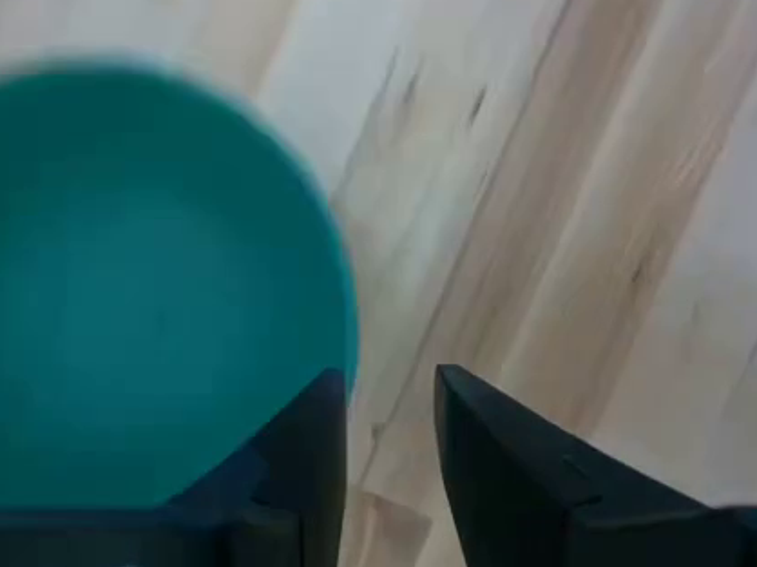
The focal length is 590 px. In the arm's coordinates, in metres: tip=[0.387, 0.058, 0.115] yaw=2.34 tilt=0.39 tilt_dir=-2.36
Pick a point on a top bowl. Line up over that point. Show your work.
Top bowl: at (93, 301)
Going straight down, the gripper lands at: (362, 351)
Gap right in the image: about -0.101 m
Gap up in the image: about 0.020 m
Image right, in the arm's axes = (cos(yaw), sin(yaw)) = (cos(2.34), sin(2.34)) = (-0.696, 0.718)
Image up, in the arm's axes = (-sin(yaw), cos(yaw)) = (-0.718, -0.696)
Move = gap right * image right + gap up * image up = -0.101 * (-0.696, 0.718) + 0.020 * (-0.718, -0.696) = (0.056, -0.086) m
Goal = tip + move = (0.387, 0.058) + (0.056, -0.086) = (0.443, -0.028) m
Distance to move = sqrt(0.056^2 + (-0.086)^2) = 0.103 m
Lined up before the move (within 0.02 m)? 0.103 >= 0.02, so no
